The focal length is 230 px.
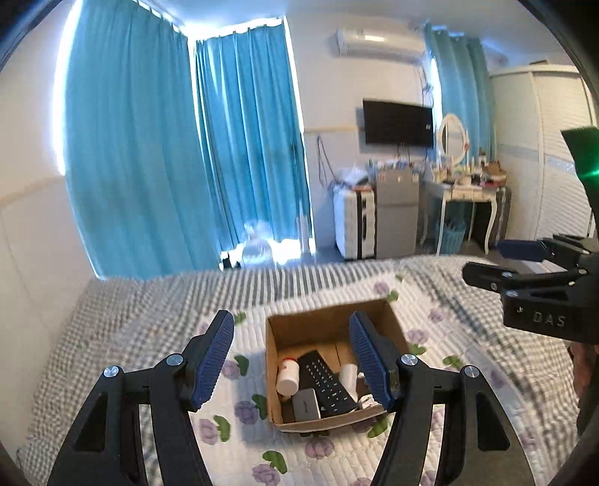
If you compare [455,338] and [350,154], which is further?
[350,154]

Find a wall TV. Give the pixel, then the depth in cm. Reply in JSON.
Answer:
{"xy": [398, 122], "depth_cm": 169.4}

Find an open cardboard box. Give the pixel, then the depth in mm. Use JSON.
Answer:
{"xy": [321, 318], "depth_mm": 398}

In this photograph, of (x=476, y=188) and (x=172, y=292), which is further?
(x=476, y=188)

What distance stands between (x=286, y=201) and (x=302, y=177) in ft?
0.960

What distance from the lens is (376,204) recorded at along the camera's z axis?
174.0 cm

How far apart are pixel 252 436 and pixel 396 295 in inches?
17.21

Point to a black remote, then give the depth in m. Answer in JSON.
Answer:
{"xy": [325, 381], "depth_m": 0.335}

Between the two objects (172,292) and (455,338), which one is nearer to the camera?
(455,338)

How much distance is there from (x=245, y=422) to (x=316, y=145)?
6.841ft

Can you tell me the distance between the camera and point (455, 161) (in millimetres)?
1725

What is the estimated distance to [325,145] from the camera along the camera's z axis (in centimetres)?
191.3

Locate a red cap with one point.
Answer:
[289,358]

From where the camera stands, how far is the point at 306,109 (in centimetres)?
178.2

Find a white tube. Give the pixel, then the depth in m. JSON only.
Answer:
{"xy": [349, 374], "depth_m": 0.350}

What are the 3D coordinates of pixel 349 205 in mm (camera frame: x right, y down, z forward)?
(458, -392, 1723)

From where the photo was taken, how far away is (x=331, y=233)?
89.22 inches

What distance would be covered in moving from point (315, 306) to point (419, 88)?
2373 mm

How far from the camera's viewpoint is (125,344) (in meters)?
0.390

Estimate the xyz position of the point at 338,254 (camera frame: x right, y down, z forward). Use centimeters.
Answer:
(45.1, -0.7, 215.4)

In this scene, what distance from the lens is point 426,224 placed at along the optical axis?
1982 millimetres

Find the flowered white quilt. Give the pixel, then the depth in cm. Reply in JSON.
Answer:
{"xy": [330, 445], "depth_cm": 27.1}

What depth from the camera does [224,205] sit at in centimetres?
219.2
